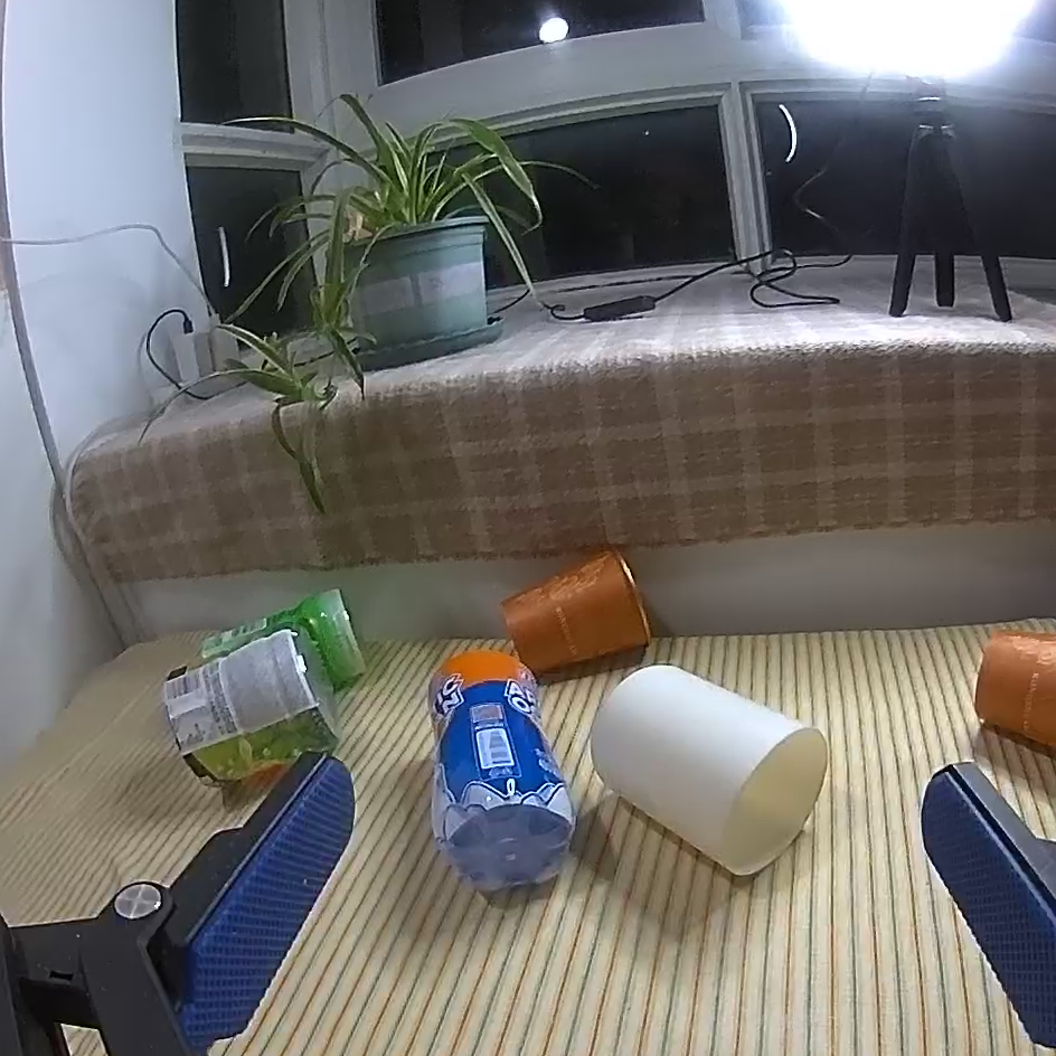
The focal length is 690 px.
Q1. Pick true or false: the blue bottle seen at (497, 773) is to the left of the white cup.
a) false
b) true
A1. b) true

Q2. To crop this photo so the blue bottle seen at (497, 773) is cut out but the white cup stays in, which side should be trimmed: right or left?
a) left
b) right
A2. a) left

